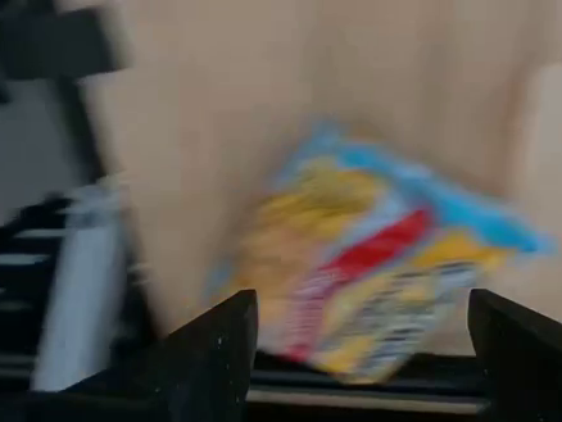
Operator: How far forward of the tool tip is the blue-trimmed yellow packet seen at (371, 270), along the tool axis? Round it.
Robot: ~6 centimetres.
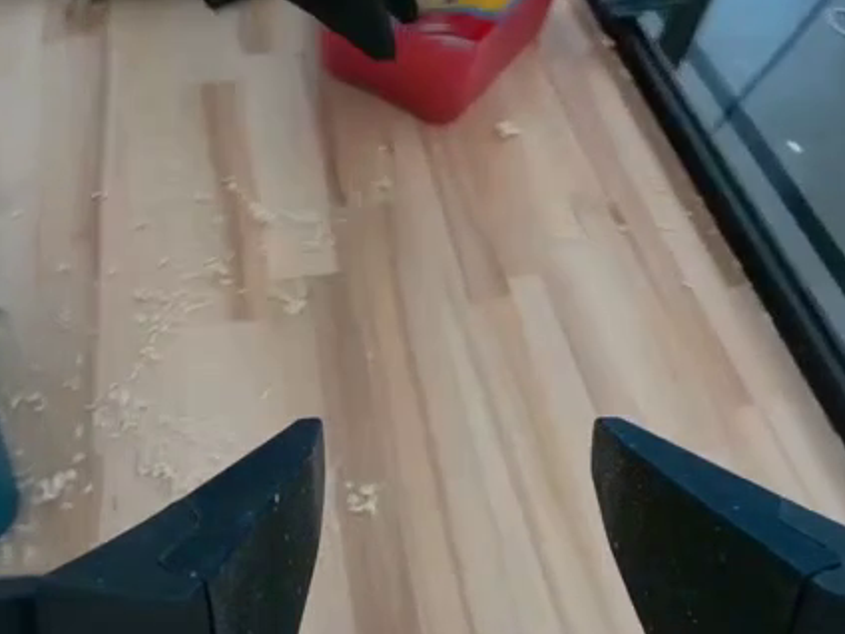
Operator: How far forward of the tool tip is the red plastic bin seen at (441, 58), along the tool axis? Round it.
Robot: ~36 centimetres.
